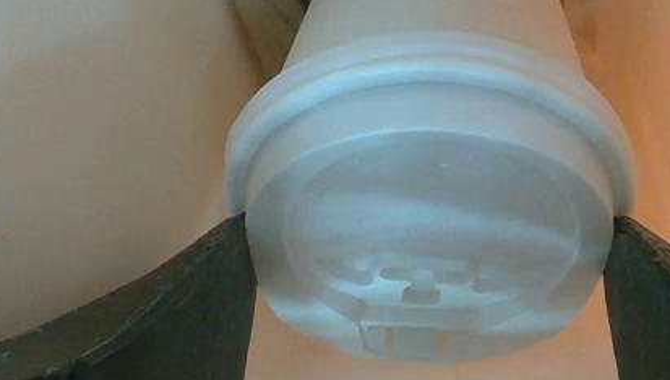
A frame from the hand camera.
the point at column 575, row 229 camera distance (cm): 13
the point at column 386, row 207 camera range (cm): 14
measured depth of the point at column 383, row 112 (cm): 13
